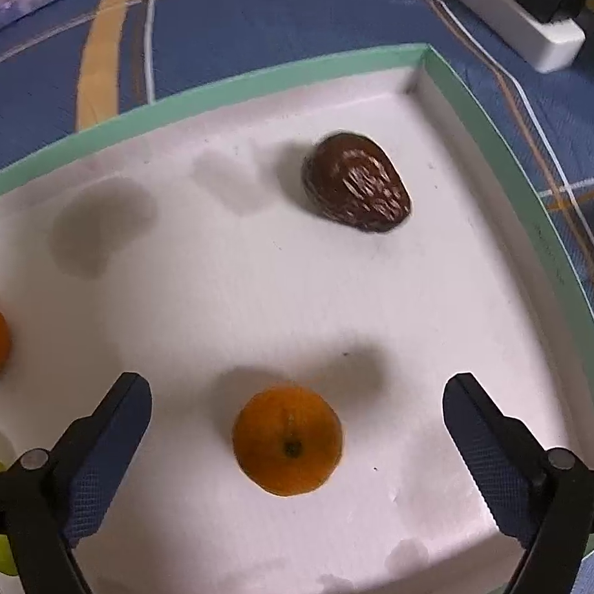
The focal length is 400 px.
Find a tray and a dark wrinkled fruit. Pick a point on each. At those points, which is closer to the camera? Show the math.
Tray: pixel (161, 243), depth ≈ 16.2 cm
Dark wrinkled fruit: pixel (351, 179), depth ≈ 13.8 cm
Compare the depths: 13.8 < 16.2
Closer: dark wrinkled fruit
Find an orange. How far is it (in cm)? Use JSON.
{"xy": [287, 435], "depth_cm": 10.8}
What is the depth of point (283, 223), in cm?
16.2
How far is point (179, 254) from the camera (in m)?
0.160
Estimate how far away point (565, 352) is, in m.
0.130
